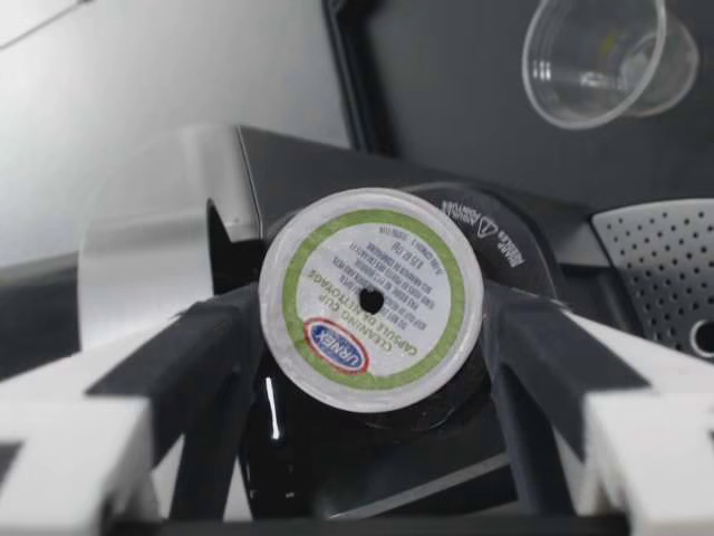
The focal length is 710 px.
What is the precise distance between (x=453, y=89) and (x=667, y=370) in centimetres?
51.7

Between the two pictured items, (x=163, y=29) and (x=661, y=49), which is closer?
(x=661, y=49)

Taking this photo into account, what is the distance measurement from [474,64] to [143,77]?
0.946 feet

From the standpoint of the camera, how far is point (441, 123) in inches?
22.84

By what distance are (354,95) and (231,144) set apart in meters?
0.389

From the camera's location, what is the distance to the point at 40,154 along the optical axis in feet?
1.850

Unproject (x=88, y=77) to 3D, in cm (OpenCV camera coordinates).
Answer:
(-24.6, -15.9, 60.1)

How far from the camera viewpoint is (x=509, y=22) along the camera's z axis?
523 millimetres

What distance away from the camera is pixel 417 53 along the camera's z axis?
1.970 feet

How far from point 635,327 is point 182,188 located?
0.272 metres

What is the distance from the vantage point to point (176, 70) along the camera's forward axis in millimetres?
637

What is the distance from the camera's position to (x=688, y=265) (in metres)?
0.391

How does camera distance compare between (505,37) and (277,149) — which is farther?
(505,37)

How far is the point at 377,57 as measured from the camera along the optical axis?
64.3 centimetres

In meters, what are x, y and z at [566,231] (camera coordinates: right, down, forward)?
(0.110, -0.020, 0.419)

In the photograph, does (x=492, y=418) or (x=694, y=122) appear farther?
(x=694, y=122)

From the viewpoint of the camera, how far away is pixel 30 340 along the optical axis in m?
0.172
